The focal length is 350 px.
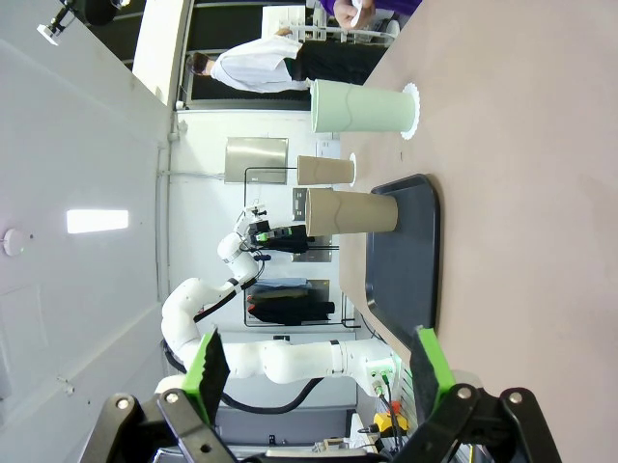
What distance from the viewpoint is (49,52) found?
148.9 centimetres

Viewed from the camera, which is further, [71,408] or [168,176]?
[168,176]

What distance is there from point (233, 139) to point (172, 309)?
3594mm

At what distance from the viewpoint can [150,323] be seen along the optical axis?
3.56 metres

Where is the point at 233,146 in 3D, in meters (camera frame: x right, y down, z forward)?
(-0.996, -1.175, 4.139)

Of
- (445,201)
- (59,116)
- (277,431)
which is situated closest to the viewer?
(445,201)

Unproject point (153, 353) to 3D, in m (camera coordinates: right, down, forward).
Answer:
(-1.831, 1.277, 3.567)

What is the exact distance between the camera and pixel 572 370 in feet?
0.65

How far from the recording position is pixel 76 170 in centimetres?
208.3

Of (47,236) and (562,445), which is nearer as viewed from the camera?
(562,445)

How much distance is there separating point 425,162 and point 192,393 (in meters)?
0.47

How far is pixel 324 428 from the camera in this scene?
4.60m

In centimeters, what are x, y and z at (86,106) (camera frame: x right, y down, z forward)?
(-169.2, -100.3, 208.6)

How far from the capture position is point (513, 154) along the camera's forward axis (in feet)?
0.93

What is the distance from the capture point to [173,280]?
13.503 ft

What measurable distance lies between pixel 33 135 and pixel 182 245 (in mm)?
2676

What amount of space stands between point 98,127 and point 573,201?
2.99m

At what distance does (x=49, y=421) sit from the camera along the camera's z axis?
1559 mm

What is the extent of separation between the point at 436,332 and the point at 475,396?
0.39 m

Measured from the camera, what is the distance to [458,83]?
372 mm

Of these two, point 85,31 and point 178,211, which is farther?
point 178,211

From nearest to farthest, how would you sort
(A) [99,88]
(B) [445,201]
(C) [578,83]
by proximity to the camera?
(C) [578,83] < (B) [445,201] < (A) [99,88]

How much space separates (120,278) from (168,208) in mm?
1415
